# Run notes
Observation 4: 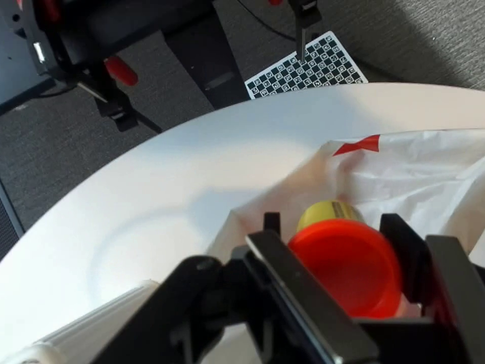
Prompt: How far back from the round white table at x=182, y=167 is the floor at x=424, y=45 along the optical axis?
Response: 68.2 centimetres

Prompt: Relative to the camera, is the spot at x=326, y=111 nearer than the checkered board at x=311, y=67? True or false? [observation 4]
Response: true

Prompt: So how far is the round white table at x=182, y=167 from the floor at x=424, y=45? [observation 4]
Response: 99.0 centimetres

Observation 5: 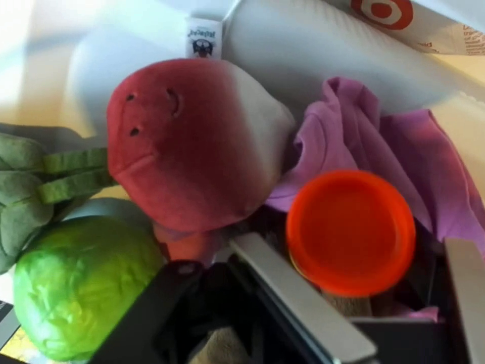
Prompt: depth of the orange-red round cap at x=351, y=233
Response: 12.6 centimetres

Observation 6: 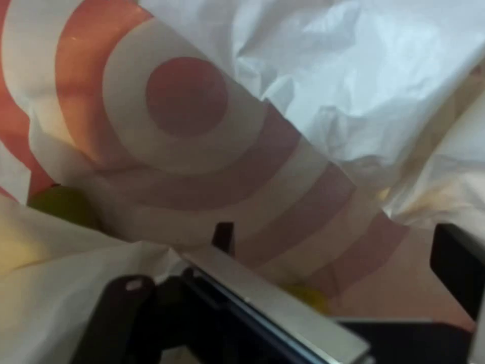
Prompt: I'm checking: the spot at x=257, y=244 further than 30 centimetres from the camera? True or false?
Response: false

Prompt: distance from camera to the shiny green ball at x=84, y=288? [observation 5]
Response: 18.3 centimetres

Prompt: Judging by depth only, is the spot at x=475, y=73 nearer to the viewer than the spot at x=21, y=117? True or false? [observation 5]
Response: false

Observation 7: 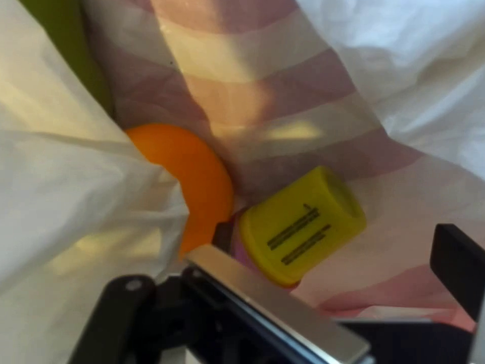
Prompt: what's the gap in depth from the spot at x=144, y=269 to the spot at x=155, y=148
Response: 3.7 centimetres

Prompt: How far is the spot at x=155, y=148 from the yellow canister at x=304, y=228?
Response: 8.4 centimetres

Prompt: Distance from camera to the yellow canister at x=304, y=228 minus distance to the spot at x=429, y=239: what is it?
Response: -2.9 centimetres

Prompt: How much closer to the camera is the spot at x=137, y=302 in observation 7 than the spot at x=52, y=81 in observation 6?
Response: 11.0 centimetres

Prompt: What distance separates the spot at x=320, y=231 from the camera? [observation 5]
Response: 12.7 centimetres

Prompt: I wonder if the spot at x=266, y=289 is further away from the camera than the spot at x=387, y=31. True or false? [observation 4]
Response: false

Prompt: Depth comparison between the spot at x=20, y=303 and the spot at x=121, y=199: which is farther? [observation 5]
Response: the spot at x=121, y=199

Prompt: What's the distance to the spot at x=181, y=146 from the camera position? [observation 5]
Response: 13.7 centimetres

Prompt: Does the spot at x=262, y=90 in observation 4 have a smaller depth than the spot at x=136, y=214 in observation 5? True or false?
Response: false

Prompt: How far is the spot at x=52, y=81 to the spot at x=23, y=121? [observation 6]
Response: 2.9 centimetres

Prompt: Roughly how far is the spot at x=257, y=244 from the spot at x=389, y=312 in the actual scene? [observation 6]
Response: 10.0 centimetres

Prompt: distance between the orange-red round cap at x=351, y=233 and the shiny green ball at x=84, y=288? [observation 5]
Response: 13.1 centimetres

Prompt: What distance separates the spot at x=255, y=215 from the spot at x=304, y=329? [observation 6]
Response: 14.3 centimetres

